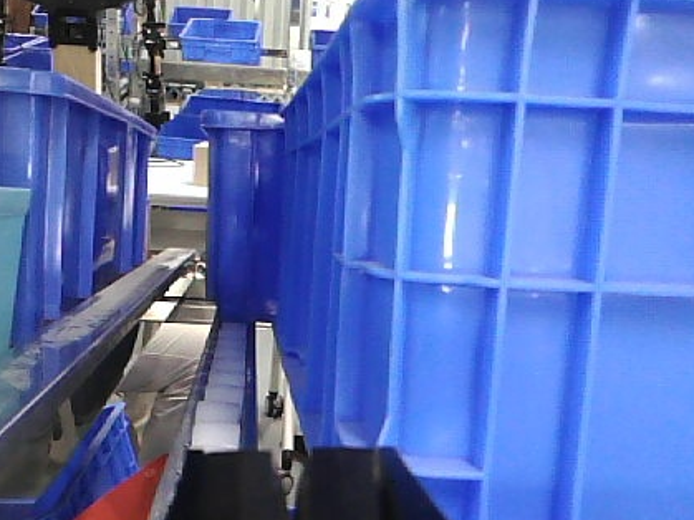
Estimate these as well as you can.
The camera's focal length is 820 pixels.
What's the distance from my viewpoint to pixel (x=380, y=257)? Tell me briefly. The depth of pixel (x=380, y=257) is 25.5 centimetres.
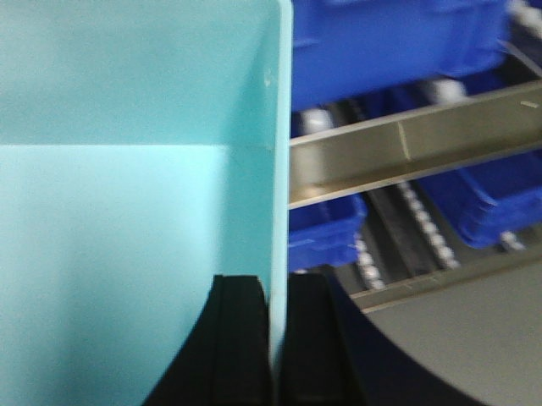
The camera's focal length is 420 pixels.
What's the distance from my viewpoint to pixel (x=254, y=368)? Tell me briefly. The depth of pixel (x=254, y=368) is 7.7 centimetres.
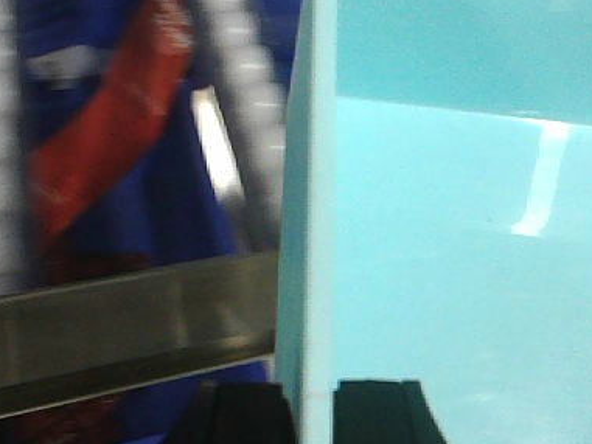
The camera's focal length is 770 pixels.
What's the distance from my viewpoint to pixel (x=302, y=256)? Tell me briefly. The depth of pixel (x=302, y=256) is 12.3 centimetres.
